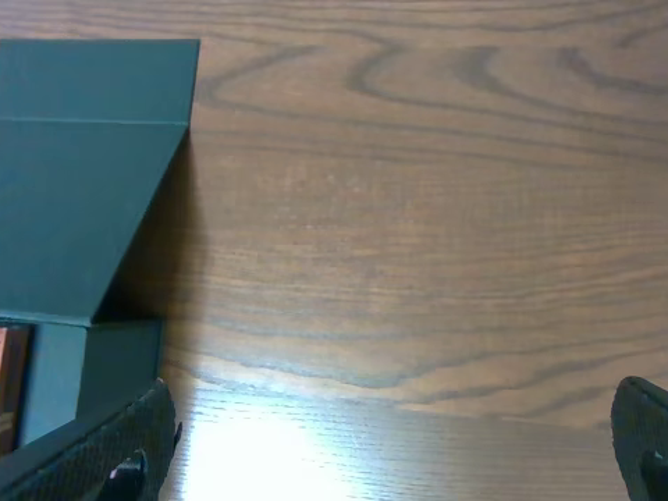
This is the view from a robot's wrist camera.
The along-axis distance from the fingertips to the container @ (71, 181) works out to 27.6cm.
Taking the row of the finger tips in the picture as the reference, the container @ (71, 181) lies above it.
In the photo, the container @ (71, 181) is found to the left of the gripper.
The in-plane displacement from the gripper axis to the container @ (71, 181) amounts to 25.5cm to the left and 2.9cm down.
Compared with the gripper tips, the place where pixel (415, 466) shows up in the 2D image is lower.
